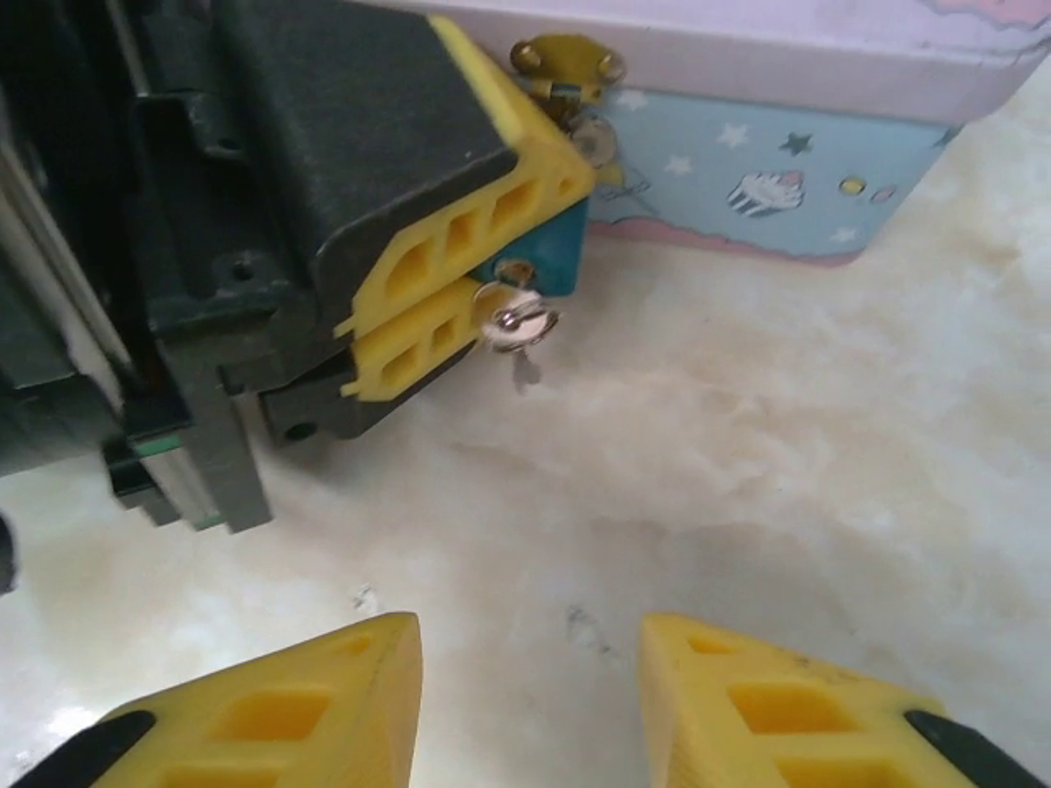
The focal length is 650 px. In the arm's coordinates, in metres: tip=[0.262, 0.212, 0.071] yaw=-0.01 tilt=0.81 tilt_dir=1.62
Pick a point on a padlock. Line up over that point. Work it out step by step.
Padlock: pixel (557, 261)
Going straight down, the gripper lands at: (544, 643)
Error right in the image ~ 0.005 m
Error up in the image ~ 0.068 m
Image right, in the arm's axes = (cos(yaw), sin(yaw)) = (cos(-0.01), sin(-0.01)) = (1.000, -0.010)
Image up, in the arm's axes = (-sin(yaw), cos(yaw)) = (0.010, 1.000)
Move = error right * image right + error up * image up = 0.005 * (1.000, -0.010) + 0.068 * (0.010, 1.000) = (0.006, 0.068) m
New position = tip + move = (0.262, 0.212) + (0.006, 0.068) = (0.268, 0.280) m
Length of the move = sqrt(0.006**2 + 0.068**2) = 0.068 m
Lined up before moving (within 0.02 m)? 0.068 >= 0.02, so no
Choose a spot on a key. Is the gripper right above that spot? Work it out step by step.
Key: pixel (518, 320)
Going straight down, the gripper lands at: (544, 643)
Error right in the image ~ -0.003 m
Error up in the image ~ 0.060 m
Image right, in the arm's axes = (cos(yaw), sin(yaw)) = (cos(-0.01), sin(-0.01)) = (1.000, -0.010)
Image up, in the arm's axes = (-sin(yaw), cos(yaw)) = (0.010, 1.000)
Move = error right * image right + error up * image up = -0.003 * (1.000, -0.010) + 0.060 * (0.010, 1.000) = (-0.002, 0.060) m
New position = tip + move = (0.262, 0.212) + (-0.002, 0.060) = (0.260, 0.272) m
Length of the move = sqrt((-0.002)**2 + 0.060**2) = 0.060 m
Lined up (within 0.02 m)? 0.060 >= 0.02, so no
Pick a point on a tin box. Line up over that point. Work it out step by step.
Tin box: pixel (789, 156)
Going straight down, the gripper lands at: (544, 643)
Error right in the image ~ 0.056 m
Error up in the image ~ 0.098 m
Image right, in the arm's axes = (cos(yaw), sin(yaw)) = (cos(-0.01), sin(-0.01)) = (1.000, -0.010)
Image up, in the arm's axes = (-sin(yaw), cos(yaw)) = (0.010, 1.000)
Move = error right * image right + error up * image up = 0.056 * (1.000, -0.010) + 0.098 * (0.010, 1.000) = (0.057, 0.097) m
New position = tip + move = (0.262, 0.212) + (0.057, 0.097) = (0.319, 0.309) m
Length of the move = sqrt(0.057**2 + 0.097**2) = 0.113 m
Lined up before moving (within 0.02 m)? 0.113 >= 0.02, so no
